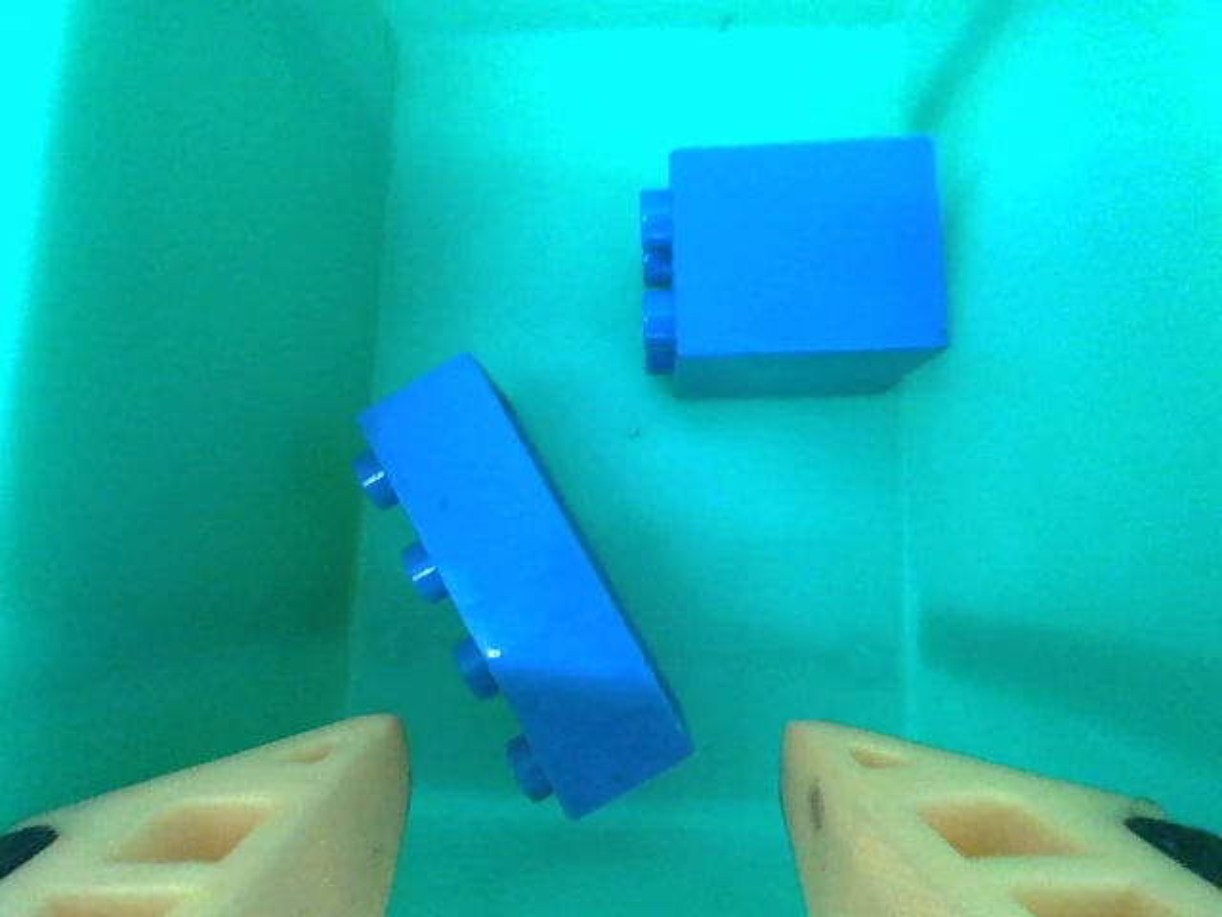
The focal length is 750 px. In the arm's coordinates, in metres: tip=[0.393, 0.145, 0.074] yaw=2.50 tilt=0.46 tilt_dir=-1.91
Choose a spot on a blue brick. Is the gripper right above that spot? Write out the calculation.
Blue brick: at (554, 644)
Spot straight below the gripper: (623, 732)
Error right in the picture ≈ -0.010 m
Error up in the picture ≈ 0.011 m
Picture right, in the arm's axes = (cos(yaw), sin(yaw)) = (cos(2.50), sin(2.50)) = (-0.801, 0.598)
Picture up, in the arm's axes = (-sin(yaw), cos(yaw)) = (-0.598, -0.801)
Move = error right · picture right + error up · picture up = -0.010 · (-0.801, 0.598) + 0.011 · (-0.598, -0.801) = (0.001, -0.015) m
New position = tip + move = (0.393, 0.145) + (0.001, -0.015) = (0.394, 0.130) m
Length of the move = √(0.001² + (-0.015)²) = 0.015 m
Lined up (within 0.02 m)? 0.015 < 0.02, so yes
